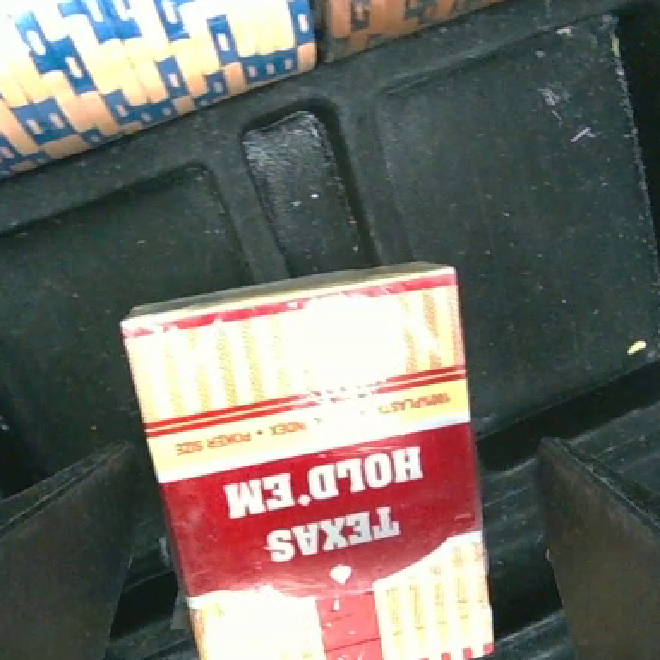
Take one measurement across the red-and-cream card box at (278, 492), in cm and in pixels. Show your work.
True span ≈ 6.3 cm
Edges: (169, 518), (471, 449)
Span in the image = √((471 - 169)² + (518 - 449)²) = 310 px
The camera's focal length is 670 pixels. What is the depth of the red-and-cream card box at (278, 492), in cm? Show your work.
Distance = focal length · true span / span in the image = 670 · 6.3 / 310 = 13.6 cm
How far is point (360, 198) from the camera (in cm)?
14.4
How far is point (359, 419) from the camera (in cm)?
13.6
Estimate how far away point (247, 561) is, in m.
0.138
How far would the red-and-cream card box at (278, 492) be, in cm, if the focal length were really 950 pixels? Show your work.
Distance = focal length · true span / span in the image = 950 · 6.3 / 310 = 19.3 cm
